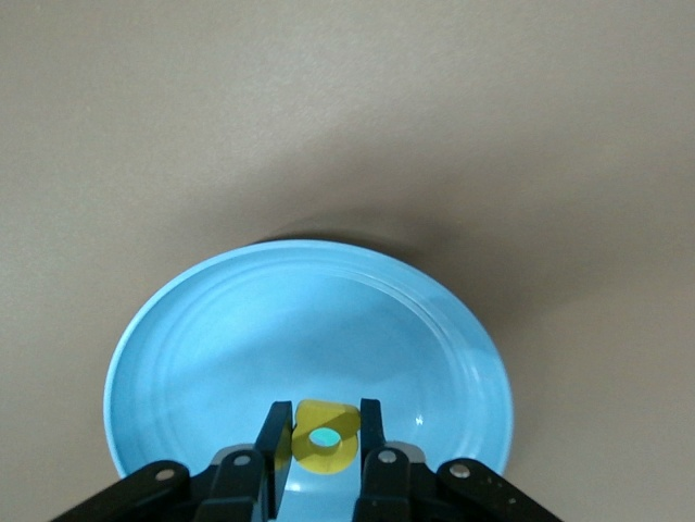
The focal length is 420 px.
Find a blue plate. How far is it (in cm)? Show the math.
Location: (272, 321)
Endpoints: (112, 359), (499, 355)
Apparent span = √((499 - 112)² + (359 - 355)²) = 387 px
True span ≈ 17.6 cm
Depth = focal length × true span / apparent span = 420 × 17.6 / 387 = 19.1 cm
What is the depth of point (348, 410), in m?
0.148
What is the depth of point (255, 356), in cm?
21.3
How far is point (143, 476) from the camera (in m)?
0.107
